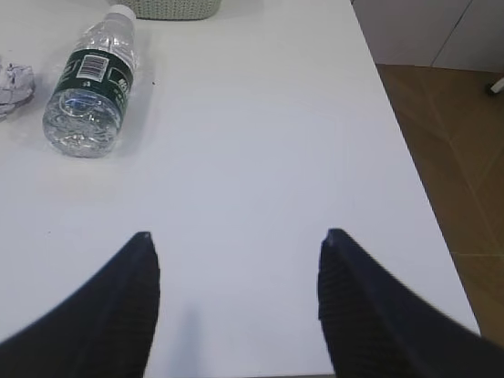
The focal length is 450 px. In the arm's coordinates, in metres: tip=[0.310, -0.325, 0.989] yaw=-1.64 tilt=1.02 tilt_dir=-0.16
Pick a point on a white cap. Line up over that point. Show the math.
White cap: pixel (121, 9)
Where the gripper would land: (185, 368)
Offset right in the picture ≈ -0.084 m
Offset up in the picture ≈ 0.340 m
Picture right, in the arm's axes = (cos(yaw), sin(yaw)) = (cos(-1.64), sin(-1.64)) = (-0.069, -0.998)
Picture up, in the arm's axes = (-sin(yaw), cos(yaw)) = (0.998, -0.069)
Move = offset right · picture right + offset up · picture up = -0.084 · (-0.069, -0.998) + 0.340 · (0.998, -0.069) = (0.345, 0.060) m
Target = tip + move = (0.310, -0.325) + (0.345, 0.060) = (0.655, -0.265) m
Length of the move = √(0.345² + 0.060²) = 0.350 m
Lined up before moving (within 0.02 m)? 0.350 ≥ 0.02, so no
